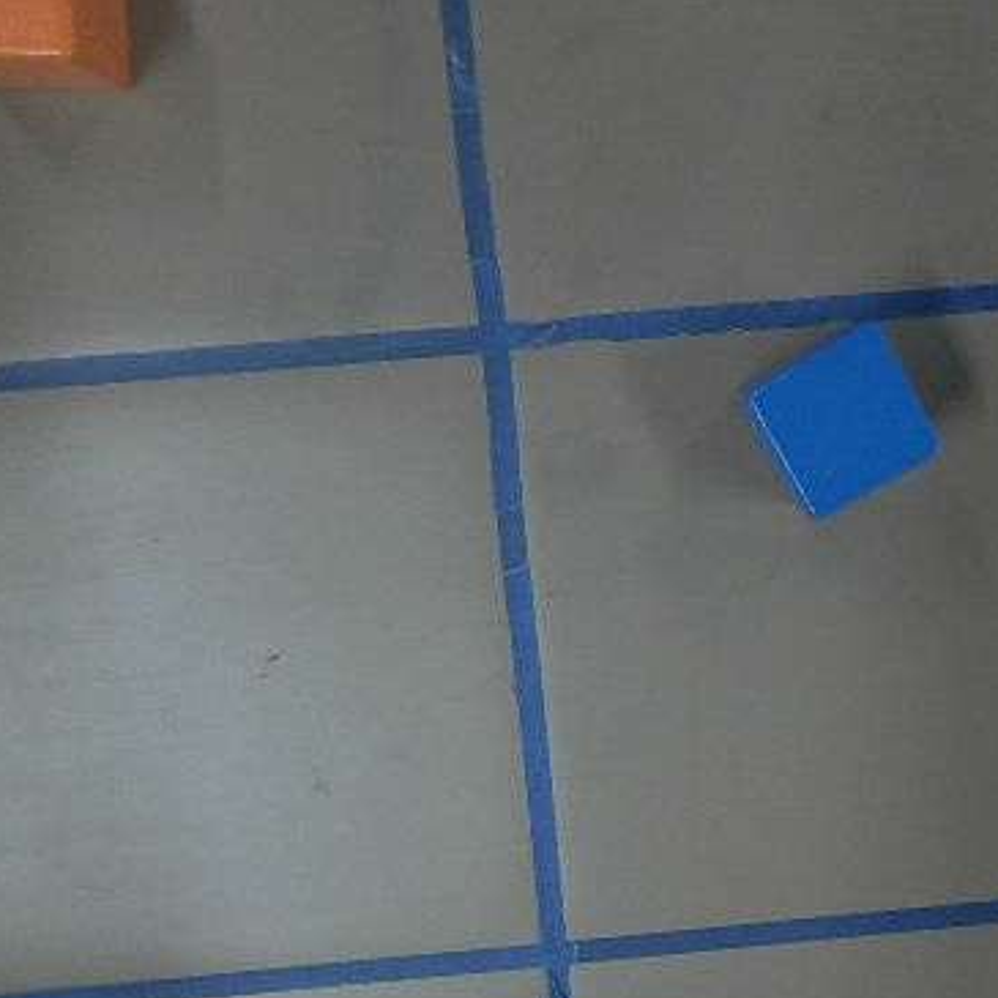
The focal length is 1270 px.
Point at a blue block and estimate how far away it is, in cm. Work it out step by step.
Pixel: (843, 425)
Edges: (778, 459), (908, 384)
Span in pixels = √((908 - 778)² + (459 - 384)²) = 150 px
Physical span ≈ 4.9 cm
Depth = focal length · physical span / span in pixels = 1270 · 4.9 / 150 = 41.5 cm
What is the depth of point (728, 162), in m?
0.449
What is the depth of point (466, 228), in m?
0.449
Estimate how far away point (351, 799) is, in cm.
49.0
